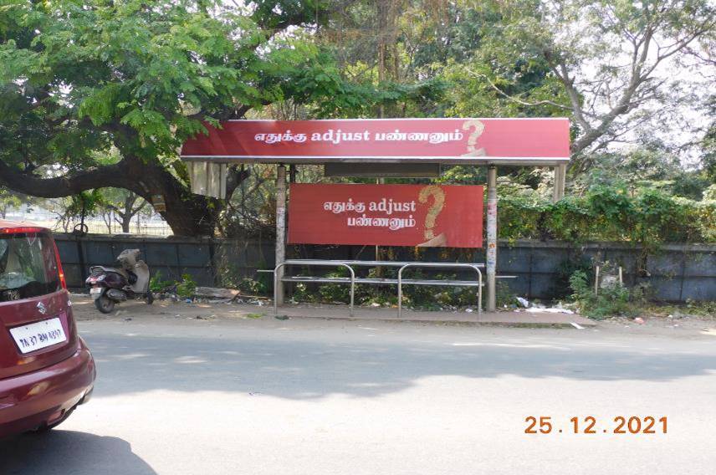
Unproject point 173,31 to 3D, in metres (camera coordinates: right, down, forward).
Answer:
(-2.86, -3.20, 9.08)

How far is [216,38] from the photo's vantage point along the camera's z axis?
384 inches

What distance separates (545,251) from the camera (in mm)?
12031

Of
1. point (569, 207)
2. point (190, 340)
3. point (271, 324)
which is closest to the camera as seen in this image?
point (190, 340)

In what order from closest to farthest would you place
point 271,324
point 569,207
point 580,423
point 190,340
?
point 580,423 < point 190,340 < point 271,324 < point 569,207

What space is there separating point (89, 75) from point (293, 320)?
17.5 feet

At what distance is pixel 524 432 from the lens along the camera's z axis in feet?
15.2

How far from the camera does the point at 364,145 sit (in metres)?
10.2

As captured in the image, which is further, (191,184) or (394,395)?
(191,184)

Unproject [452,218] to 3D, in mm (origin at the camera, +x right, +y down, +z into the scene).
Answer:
(1795, -356, 11070)

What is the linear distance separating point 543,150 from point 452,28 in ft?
39.2

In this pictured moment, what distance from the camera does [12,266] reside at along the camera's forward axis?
3828 millimetres

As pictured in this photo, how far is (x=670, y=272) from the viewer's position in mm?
11750

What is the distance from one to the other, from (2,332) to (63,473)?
1.07 m

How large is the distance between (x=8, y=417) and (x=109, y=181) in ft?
35.3

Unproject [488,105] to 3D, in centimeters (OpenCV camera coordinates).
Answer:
(432, -437, 1944)

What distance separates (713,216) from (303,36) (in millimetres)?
9136

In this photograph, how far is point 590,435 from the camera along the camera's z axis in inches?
181

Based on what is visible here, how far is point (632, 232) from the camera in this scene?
11727 mm

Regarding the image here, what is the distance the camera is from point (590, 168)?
18.8 meters

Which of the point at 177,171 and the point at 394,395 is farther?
the point at 177,171

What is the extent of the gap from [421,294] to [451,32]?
13037 millimetres

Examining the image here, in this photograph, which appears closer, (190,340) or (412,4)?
(190,340)
